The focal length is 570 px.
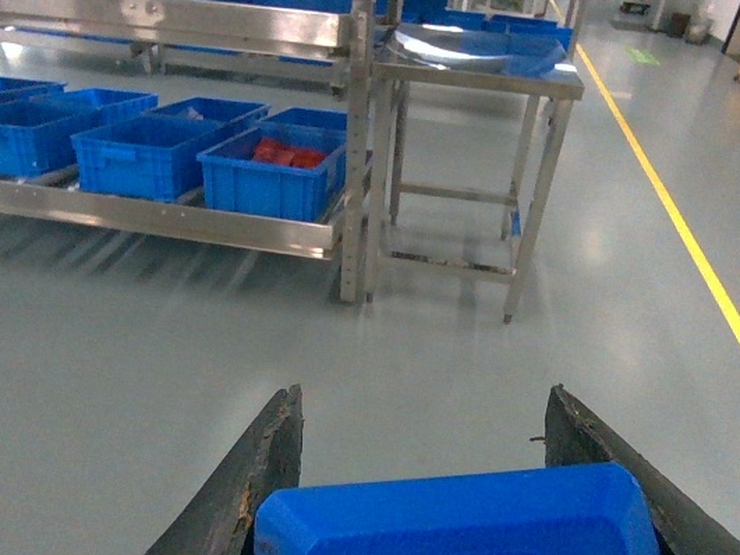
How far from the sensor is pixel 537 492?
6.7cm

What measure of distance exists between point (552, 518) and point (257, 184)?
1568 millimetres

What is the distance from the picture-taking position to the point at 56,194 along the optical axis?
167.6cm

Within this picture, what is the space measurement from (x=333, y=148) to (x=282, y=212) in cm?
42.3

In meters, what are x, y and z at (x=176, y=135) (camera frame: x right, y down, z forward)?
(-0.691, -0.505, 2.026)

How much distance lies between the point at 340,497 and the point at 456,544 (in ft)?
0.050

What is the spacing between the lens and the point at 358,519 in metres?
0.062

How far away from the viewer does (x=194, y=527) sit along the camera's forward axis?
6.4cm

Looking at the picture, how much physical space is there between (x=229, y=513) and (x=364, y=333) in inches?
67.64

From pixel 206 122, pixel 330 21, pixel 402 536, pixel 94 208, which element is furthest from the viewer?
pixel 206 122

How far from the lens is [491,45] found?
177.0 centimetres

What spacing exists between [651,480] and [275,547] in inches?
1.93

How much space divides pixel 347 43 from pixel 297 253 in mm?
579

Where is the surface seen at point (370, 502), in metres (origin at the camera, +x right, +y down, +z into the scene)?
(0.000, 0.026, 0.064)

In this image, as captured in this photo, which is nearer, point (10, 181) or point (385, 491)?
point (385, 491)

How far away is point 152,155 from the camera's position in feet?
5.311

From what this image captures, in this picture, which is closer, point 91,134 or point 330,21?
point 330,21

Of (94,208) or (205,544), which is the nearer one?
(205,544)

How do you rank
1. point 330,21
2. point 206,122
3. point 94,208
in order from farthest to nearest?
point 206,122
point 94,208
point 330,21

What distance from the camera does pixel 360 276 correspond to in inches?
75.57

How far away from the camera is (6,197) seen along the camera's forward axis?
1.710 meters

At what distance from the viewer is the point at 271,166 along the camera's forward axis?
1.543 meters

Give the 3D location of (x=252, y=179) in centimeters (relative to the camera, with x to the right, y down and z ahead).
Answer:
(-32.5, -27.2, 157.3)
